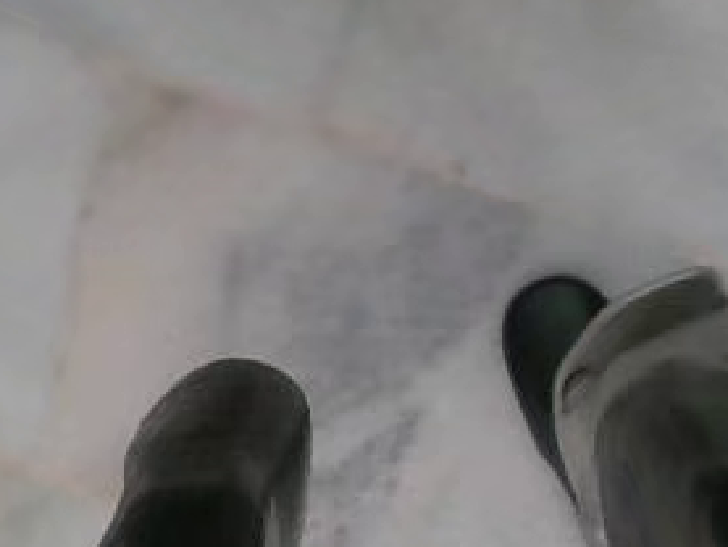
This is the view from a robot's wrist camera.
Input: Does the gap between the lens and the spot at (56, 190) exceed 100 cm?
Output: Nope.
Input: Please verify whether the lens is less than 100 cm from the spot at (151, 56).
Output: Yep.
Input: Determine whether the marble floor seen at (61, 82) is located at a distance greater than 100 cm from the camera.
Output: Nope.
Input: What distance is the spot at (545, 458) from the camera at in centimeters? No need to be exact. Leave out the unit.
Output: 59
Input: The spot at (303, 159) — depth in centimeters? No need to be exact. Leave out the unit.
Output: 60
